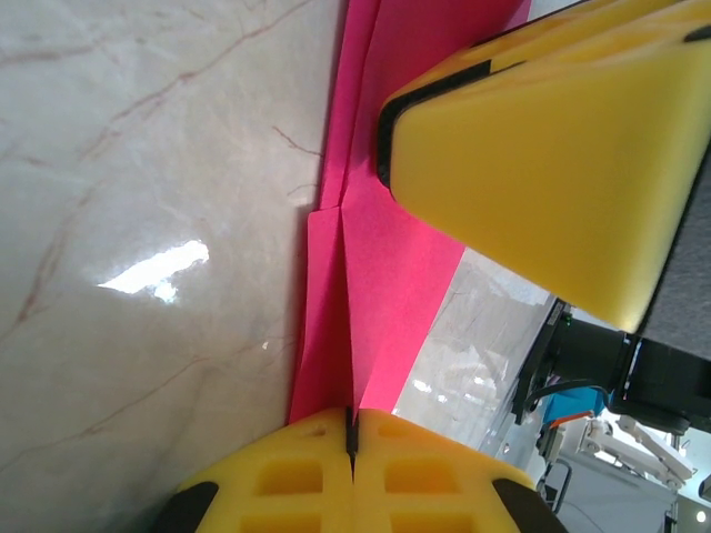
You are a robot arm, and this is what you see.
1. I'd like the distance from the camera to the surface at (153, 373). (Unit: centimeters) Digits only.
5.4
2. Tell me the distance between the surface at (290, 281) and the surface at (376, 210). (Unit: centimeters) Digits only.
2.3
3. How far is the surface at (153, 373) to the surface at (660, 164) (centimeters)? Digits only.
6.3
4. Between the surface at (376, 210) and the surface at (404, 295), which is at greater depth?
surface at (404, 295)
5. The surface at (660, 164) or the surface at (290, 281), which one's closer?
surface at (660, 164)
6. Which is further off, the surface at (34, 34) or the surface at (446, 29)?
surface at (446, 29)
